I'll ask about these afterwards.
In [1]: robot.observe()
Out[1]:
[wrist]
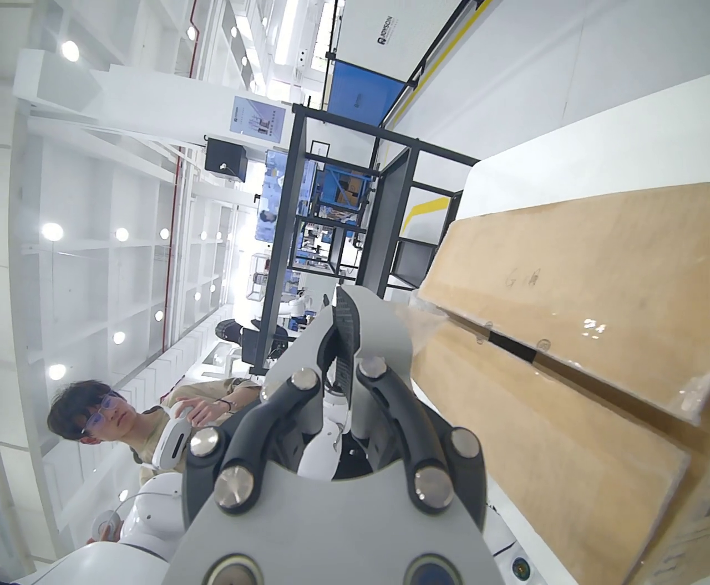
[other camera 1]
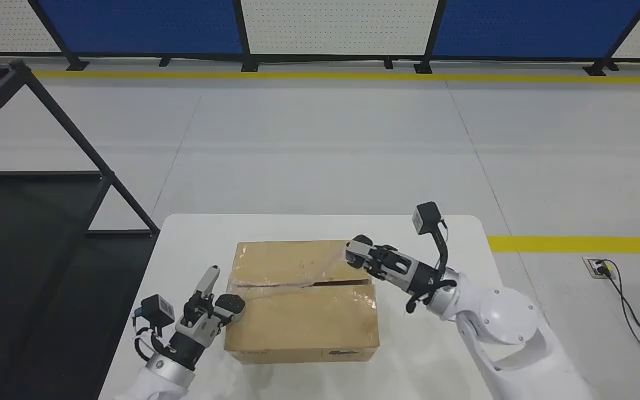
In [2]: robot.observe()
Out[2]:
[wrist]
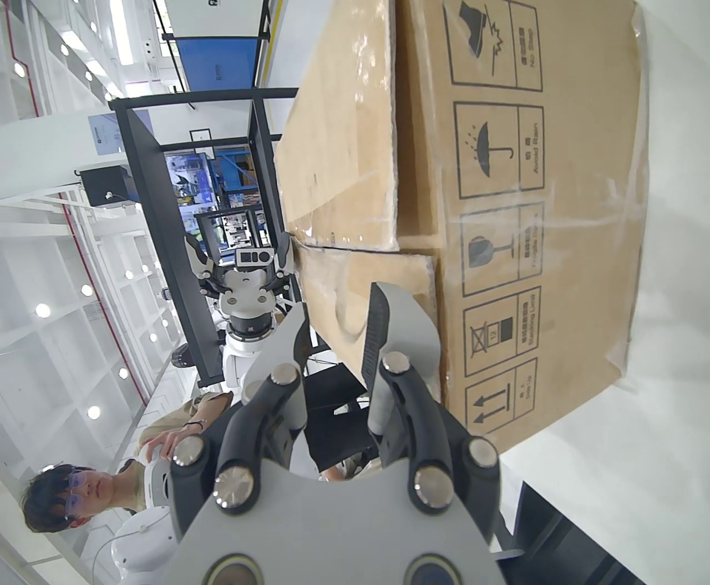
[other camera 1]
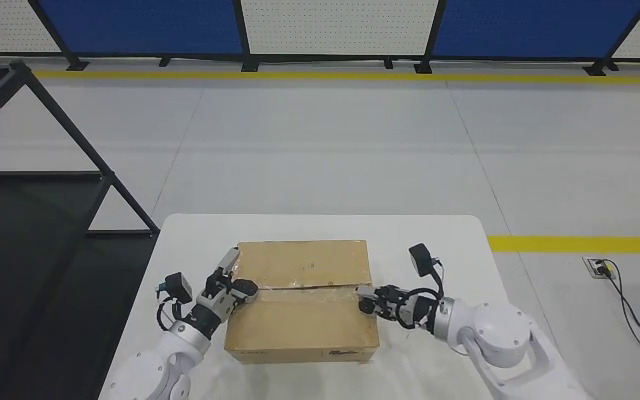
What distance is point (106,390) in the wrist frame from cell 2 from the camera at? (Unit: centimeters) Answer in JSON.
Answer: {"value_cm": 389.6}
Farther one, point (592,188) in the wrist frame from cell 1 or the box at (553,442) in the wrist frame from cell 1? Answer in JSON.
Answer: {"value": "point (592,188) in the wrist frame from cell 1"}
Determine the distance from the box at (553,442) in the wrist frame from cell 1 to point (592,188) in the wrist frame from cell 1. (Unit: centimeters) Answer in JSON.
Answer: {"value_cm": 32.2}
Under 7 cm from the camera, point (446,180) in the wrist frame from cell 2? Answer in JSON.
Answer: {"value": false}
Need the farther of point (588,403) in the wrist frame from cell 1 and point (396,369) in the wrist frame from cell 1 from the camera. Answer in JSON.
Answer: {"value": "point (588,403) in the wrist frame from cell 1"}
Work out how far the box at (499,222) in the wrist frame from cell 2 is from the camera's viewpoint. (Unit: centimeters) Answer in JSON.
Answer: {"value_cm": 10.6}
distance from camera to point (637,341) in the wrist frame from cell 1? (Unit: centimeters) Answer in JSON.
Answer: {"value_cm": 13.6}
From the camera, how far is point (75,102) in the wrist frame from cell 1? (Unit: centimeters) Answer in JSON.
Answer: {"value_cm": 246.7}
